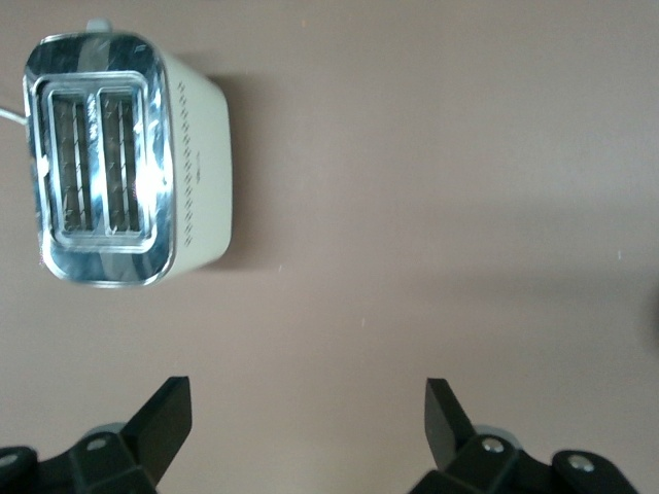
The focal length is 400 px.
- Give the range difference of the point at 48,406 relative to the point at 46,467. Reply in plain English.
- Relative to the camera, the point at 48,406 is deeper than the point at 46,467 by 549 mm.
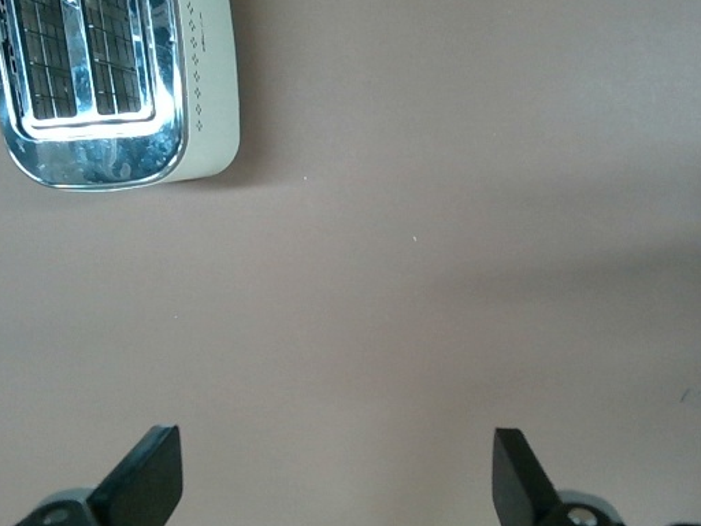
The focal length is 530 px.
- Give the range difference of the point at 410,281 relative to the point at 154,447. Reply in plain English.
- Relative to the camera, the point at 410,281 is deeper than the point at 154,447 by 473 mm.
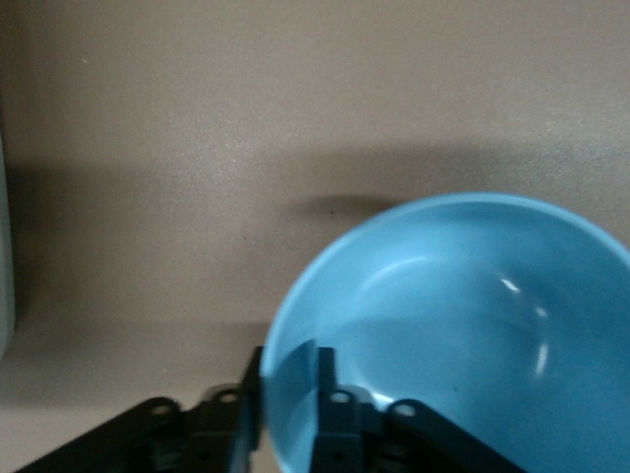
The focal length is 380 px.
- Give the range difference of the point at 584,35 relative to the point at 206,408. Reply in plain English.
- Relative to the camera, the point at 584,35 is deeper than the point at 206,408 by 40 mm.
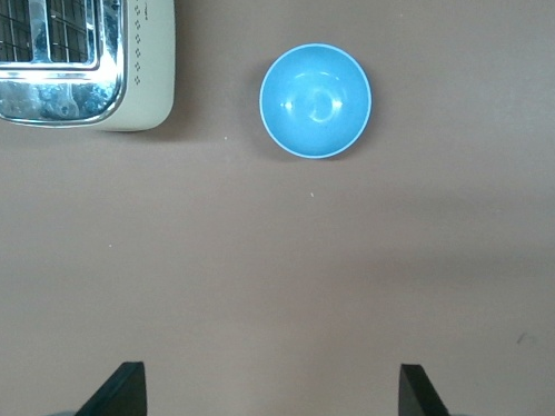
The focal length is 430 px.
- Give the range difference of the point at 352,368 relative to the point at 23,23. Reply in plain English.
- Relative to the camera, the point at 352,368 is deeper than the point at 23,23 by 182 mm.
